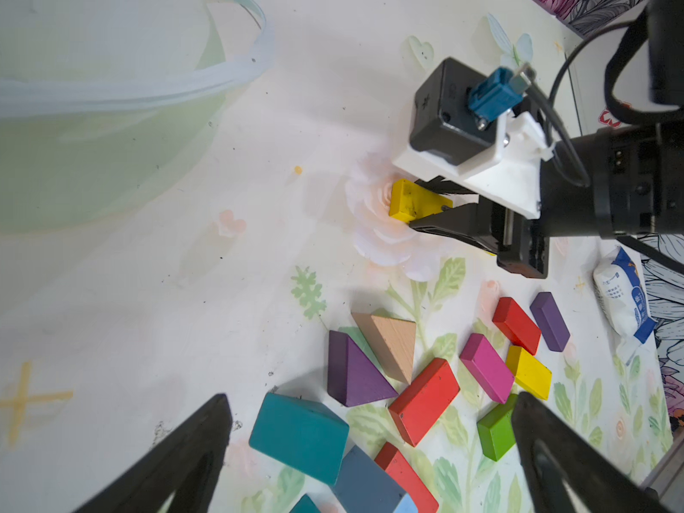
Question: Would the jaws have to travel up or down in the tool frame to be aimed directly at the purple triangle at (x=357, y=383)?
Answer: down

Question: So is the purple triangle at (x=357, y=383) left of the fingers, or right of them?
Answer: left

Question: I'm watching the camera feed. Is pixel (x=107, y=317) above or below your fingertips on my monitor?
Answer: above

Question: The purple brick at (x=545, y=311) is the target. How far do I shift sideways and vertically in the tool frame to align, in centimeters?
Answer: right by 19.7 cm and down by 12.3 cm

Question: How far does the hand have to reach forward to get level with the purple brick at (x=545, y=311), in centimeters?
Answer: 20.4 cm

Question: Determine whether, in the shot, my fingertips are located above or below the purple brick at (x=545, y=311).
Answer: below

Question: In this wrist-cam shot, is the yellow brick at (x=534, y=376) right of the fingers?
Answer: yes

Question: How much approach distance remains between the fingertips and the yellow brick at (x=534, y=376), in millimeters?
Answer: 152 mm

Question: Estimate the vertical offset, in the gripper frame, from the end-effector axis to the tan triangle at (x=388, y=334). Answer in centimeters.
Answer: down by 5.3 cm

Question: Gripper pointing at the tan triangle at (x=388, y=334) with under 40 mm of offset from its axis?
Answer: no

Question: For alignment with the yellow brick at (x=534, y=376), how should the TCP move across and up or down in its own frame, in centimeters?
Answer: right by 16.9 cm and down by 16.4 cm

